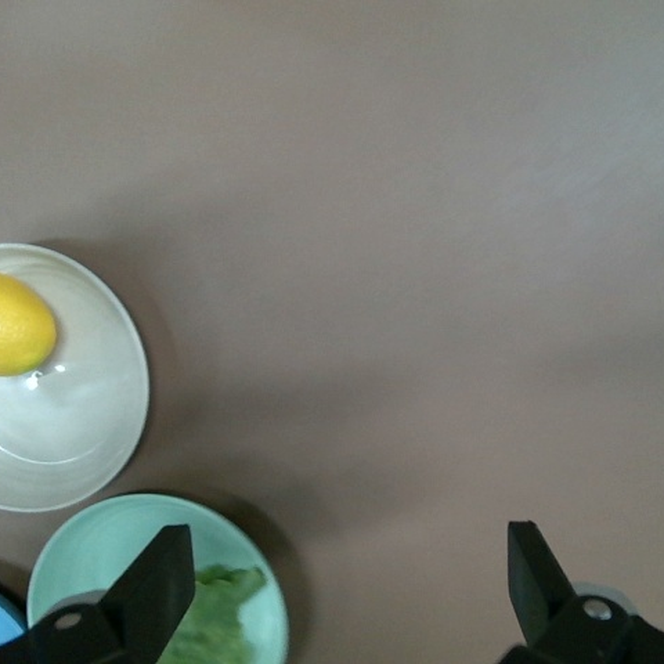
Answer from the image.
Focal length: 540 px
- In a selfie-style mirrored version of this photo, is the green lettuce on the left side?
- no
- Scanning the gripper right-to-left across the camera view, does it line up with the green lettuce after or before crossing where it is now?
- after
